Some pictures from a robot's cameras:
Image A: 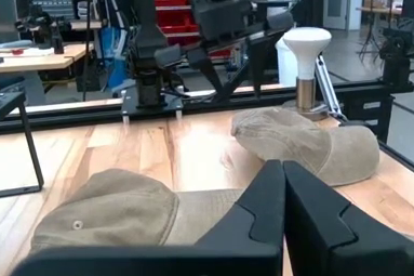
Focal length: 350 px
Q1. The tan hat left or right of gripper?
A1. right

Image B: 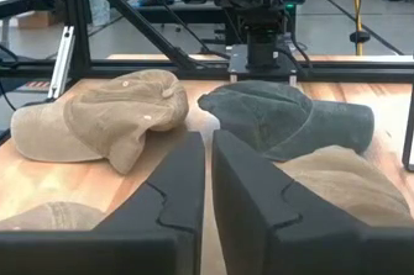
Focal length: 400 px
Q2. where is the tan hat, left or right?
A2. left

